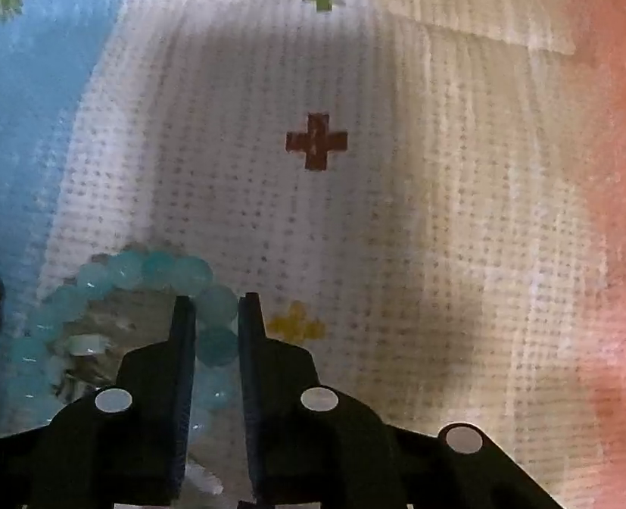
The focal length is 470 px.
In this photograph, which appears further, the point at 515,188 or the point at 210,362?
the point at 515,188

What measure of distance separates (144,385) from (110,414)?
12 millimetres

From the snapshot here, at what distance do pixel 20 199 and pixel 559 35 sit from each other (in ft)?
0.751

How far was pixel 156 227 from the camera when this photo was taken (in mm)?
137

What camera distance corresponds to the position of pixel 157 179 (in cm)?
14.1

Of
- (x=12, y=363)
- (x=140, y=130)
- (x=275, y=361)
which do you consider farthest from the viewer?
(x=140, y=130)

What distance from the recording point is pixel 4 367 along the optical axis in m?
0.124

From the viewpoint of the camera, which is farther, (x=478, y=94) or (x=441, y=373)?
(x=478, y=94)

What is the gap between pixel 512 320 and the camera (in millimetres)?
142

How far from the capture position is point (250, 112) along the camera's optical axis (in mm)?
148

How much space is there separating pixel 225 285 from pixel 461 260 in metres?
0.073

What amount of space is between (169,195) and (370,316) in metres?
0.072

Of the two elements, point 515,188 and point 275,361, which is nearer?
point 275,361

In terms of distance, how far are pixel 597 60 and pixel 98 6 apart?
0.220m

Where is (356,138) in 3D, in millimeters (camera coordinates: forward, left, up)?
(147, -15, 37)

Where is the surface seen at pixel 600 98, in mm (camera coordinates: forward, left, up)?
(165, -127, 61)

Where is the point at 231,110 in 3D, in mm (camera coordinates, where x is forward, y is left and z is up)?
(147, 26, 47)

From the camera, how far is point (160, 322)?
0.426 ft

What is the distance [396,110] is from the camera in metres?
0.151

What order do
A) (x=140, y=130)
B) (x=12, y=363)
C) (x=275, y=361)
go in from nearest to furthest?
(x=275, y=361) < (x=12, y=363) < (x=140, y=130)

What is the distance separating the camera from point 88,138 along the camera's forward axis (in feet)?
0.466

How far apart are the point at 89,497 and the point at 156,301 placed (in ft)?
0.263

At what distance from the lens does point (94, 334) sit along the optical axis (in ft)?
0.417
